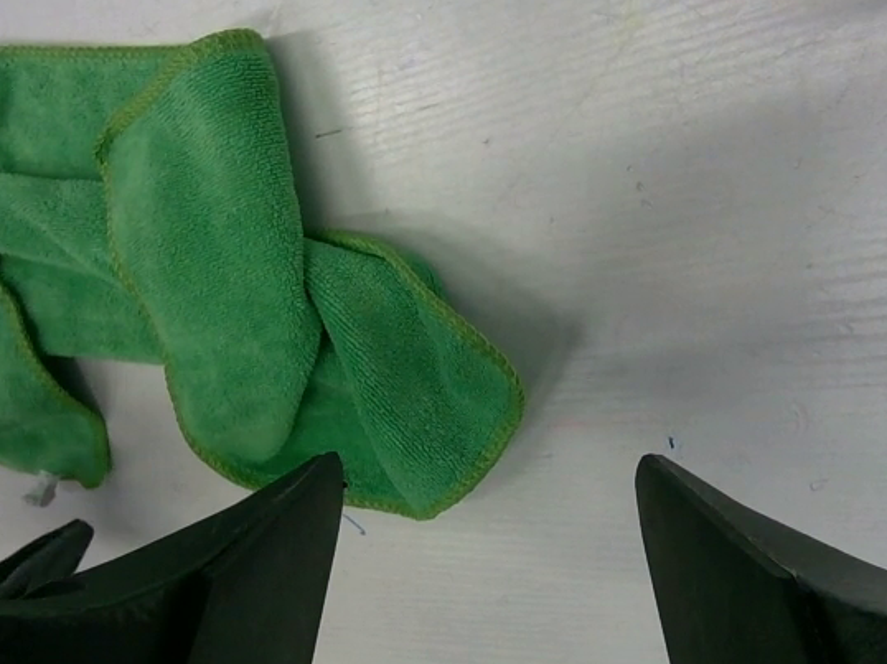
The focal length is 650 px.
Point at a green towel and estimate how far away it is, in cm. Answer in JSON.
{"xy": [127, 224], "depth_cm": 20.3}
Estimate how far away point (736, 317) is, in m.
0.178
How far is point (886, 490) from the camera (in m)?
0.182
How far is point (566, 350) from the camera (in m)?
0.199
